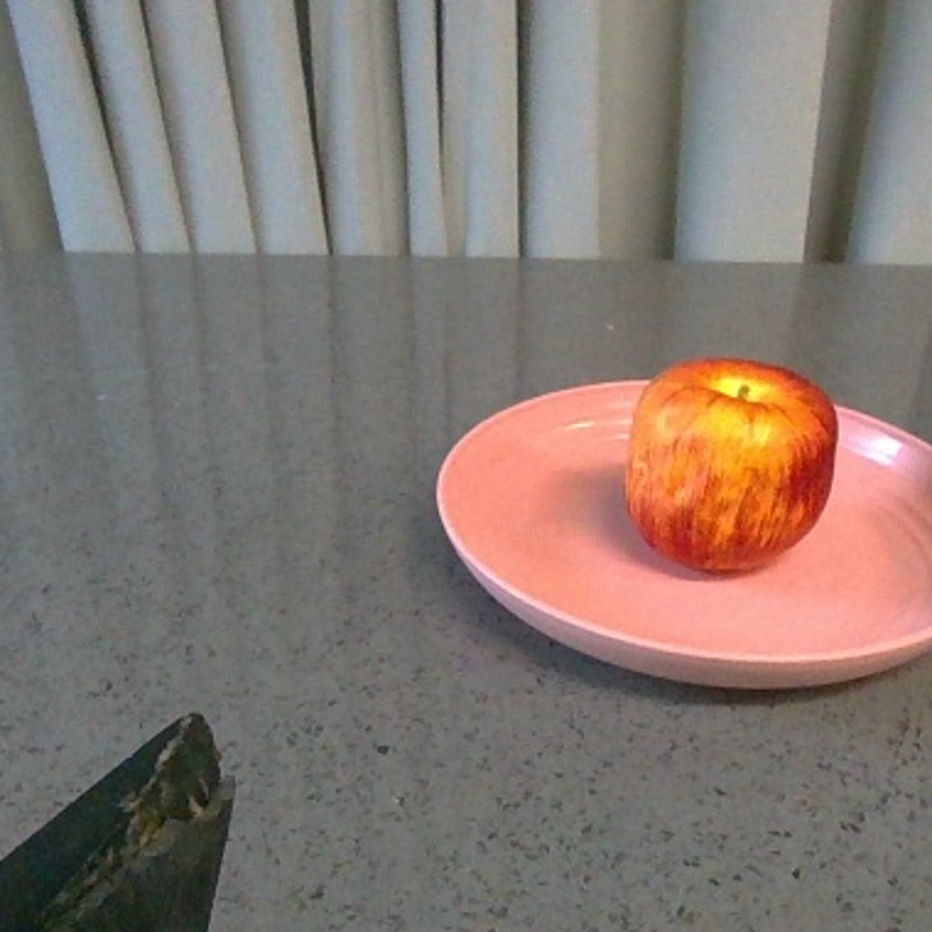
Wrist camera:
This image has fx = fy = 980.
**Tell me the sideways offset of the plate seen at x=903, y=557 relative to the end effector. Report lengths in metres. A rough figure will do.**
Right: 0.12 metres

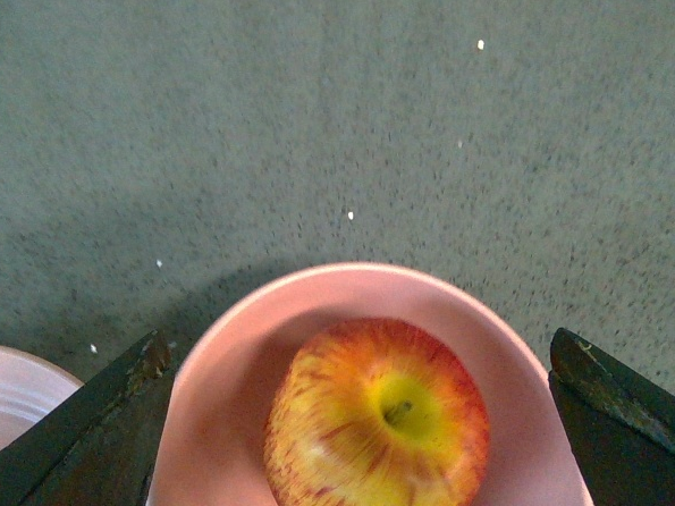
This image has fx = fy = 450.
**Tell me the sideways offset of the apple relative to the end effector. Report lengths in metres. A rough figure will do.**
Right: 0.01 metres

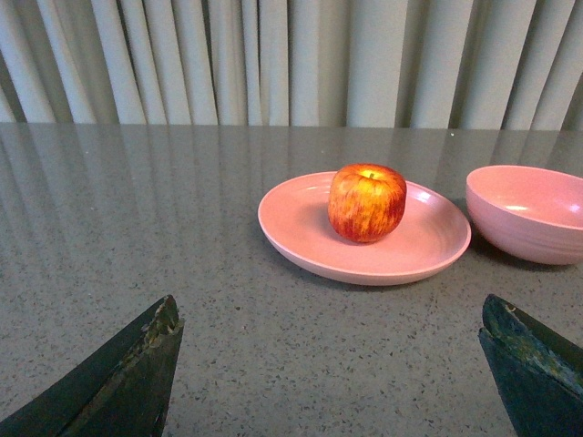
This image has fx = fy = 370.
**Tell me the sideways offset of the bowl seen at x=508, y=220 relative to the end effector. Report lengths in metres. A rough figure will do.**
Right: 0.17 metres

